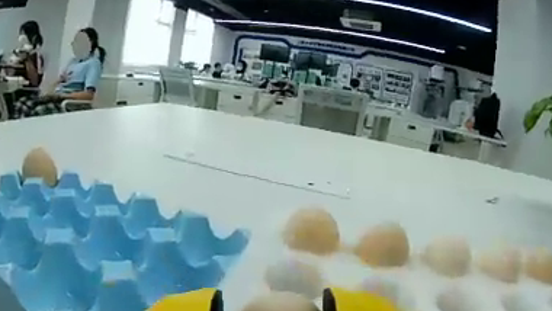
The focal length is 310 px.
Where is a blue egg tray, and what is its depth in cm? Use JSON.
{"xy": [86, 256], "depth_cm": 14.6}
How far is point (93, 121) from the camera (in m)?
0.644
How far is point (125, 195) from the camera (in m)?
0.313
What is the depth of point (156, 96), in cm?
302.9
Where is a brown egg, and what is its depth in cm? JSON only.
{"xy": [313, 231], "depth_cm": 20.4}
